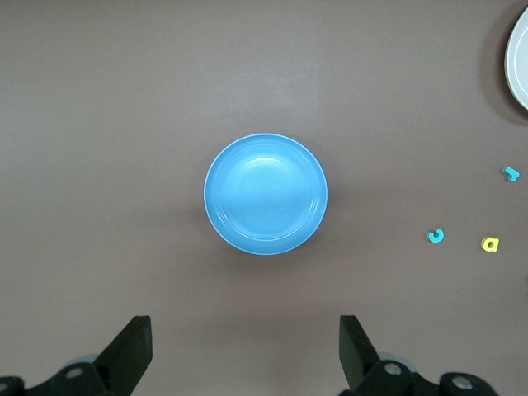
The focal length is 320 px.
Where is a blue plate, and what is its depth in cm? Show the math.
Position in the image: (266, 194)
Opposite edges: (203, 194), (327, 194)
Size in the image = 327 - 203 = 124 px
Real size ≈ 19.7 cm
Depth = focal length * real size / size in the image = 320 * 19.7 / 124 = 50.8 cm
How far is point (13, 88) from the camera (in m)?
0.500
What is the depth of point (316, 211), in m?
0.518
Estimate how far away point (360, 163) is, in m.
0.521
